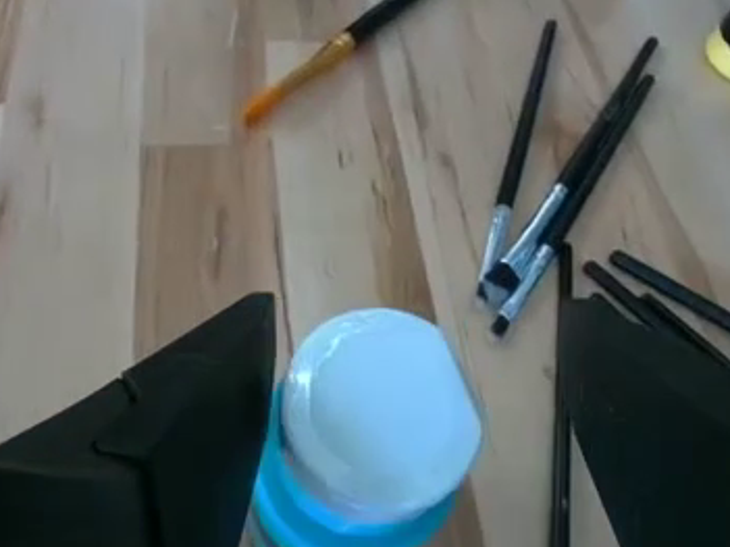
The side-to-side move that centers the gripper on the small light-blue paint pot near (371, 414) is 0.9 cm left.
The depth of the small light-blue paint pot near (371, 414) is 8.6 cm.
